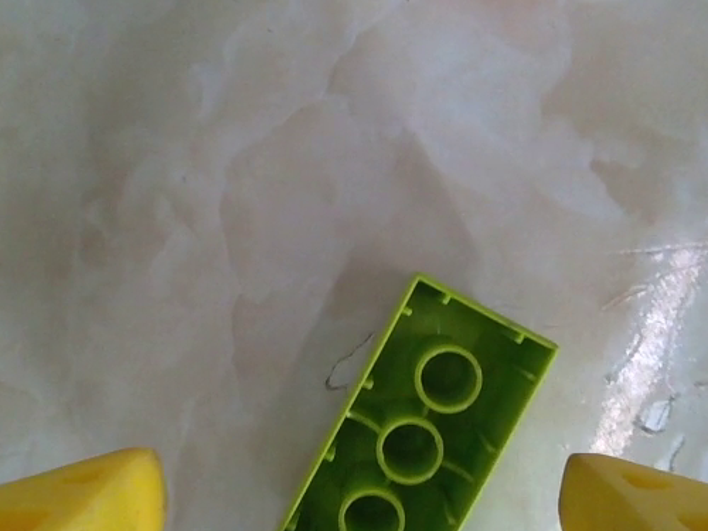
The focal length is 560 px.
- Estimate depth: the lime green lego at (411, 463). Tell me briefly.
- The lime green lego at (411, 463) sits about 11.2 cm away.
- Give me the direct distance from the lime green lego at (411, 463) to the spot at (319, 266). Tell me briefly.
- Best guess: 4.8 cm.
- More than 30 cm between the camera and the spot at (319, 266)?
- no
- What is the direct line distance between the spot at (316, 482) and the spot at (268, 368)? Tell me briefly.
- Estimated: 2.8 cm.
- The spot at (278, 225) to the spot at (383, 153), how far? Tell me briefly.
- Somewhere around 3.0 cm.
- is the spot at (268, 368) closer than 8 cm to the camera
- no
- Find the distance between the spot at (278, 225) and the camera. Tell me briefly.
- 13.1 cm.
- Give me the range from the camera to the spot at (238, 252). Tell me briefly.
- Close to 13.1 cm.
